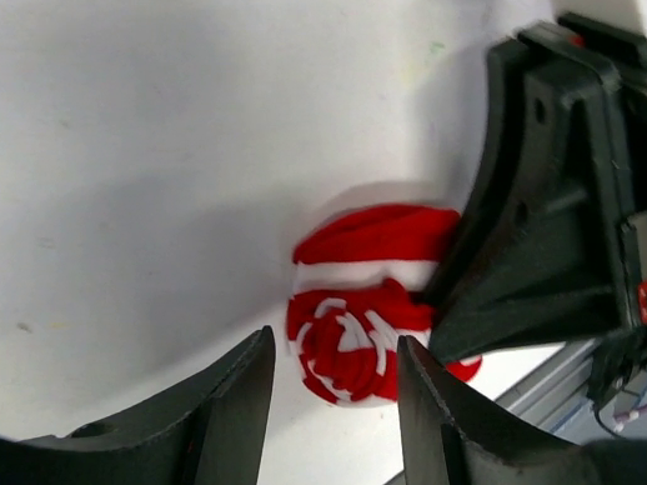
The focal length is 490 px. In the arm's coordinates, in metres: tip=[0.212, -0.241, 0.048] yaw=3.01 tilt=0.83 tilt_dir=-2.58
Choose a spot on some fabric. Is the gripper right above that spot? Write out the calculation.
Fabric: pixel (362, 266)
Spot straight below the gripper: (264, 299)
Error right in the image ≈ 0.045 m
Error up in the image ≈ 0.003 m
Image right, in the arm's axes = (cos(yaw), sin(yaw)) = (cos(3.01), sin(3.01)) = (-0.991, 0.131)
Image up, in the arm's axes = (-sin(yaw), cos(yaw)) = (-0.131, -0.991)
Move = error right · image right + error up · image up = 0.045 · (-0.991, 0.131) + 0.003 · (-0.131, -0.991) = (-0.045, 0.003) m
Goal = tip + move = (0.212, -0.241) + (-0.045, 0.003) = (0.167, -0.238) m
Distance to move = √((-0.045)² + 0.003²) = 0.045 m
Lined up (within 0.02 m)? 0.045 ≥ 0.02, so no
